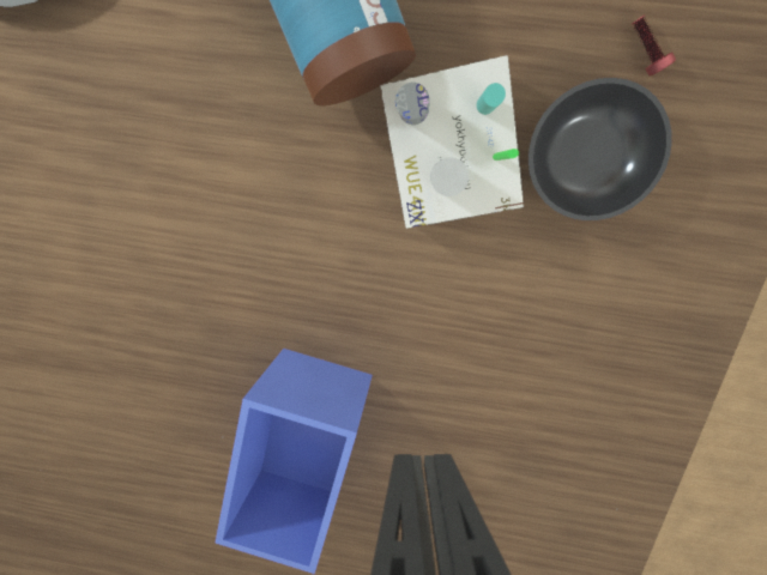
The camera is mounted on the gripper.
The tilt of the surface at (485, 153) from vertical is 89 deg.
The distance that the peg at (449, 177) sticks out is 2.9 centimetres.
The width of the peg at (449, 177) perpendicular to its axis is 2.1 centimetres.
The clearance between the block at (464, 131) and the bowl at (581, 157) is 0.8 centimetres.
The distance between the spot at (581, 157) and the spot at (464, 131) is 8.9 centimetres.
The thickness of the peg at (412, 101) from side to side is 1.8 centimetres.
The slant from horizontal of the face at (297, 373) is 90 deg.
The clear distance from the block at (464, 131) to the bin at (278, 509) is 13.1 centimetres.
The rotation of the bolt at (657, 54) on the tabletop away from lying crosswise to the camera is 55 deg.
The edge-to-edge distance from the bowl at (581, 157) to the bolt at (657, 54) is 1.8 centimetres.
